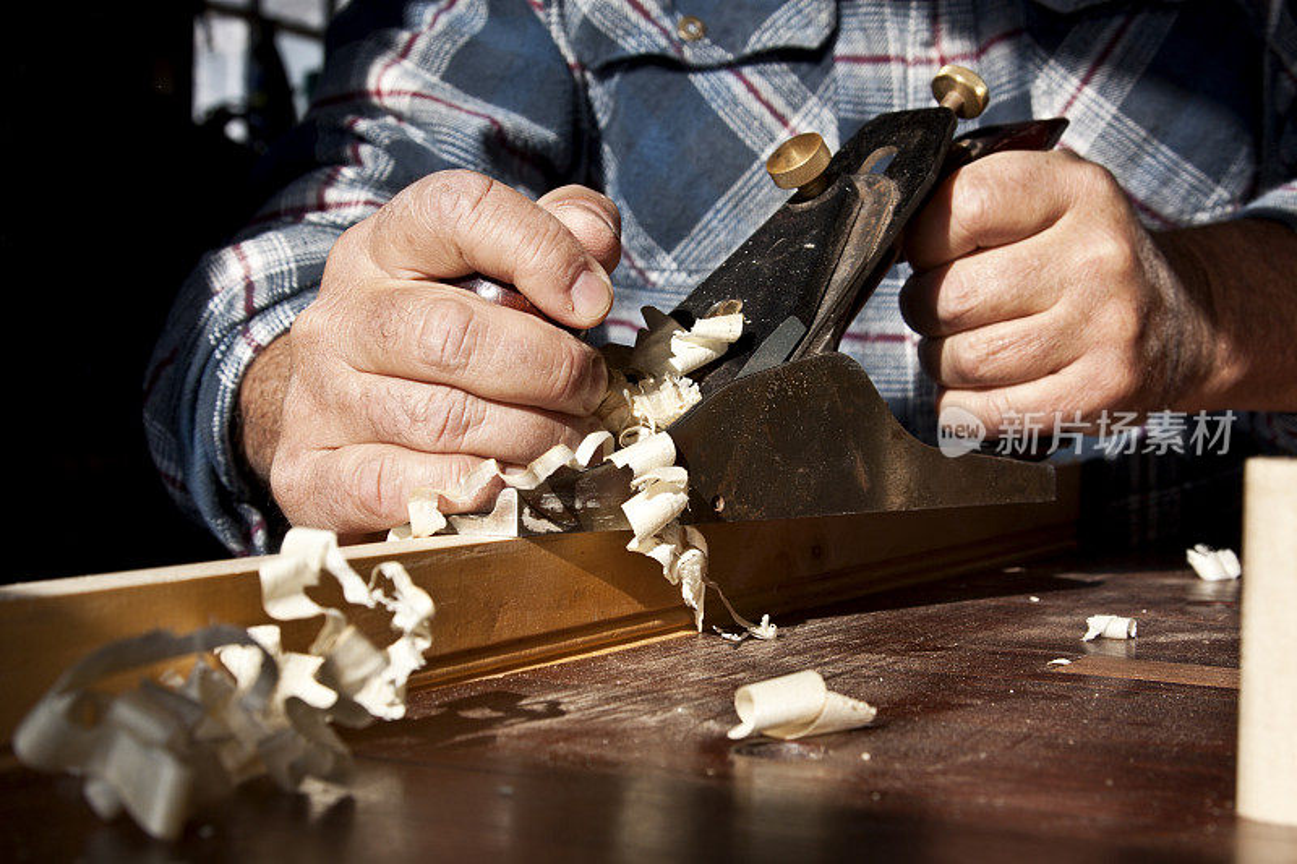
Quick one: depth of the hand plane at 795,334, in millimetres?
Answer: 486 millimetres
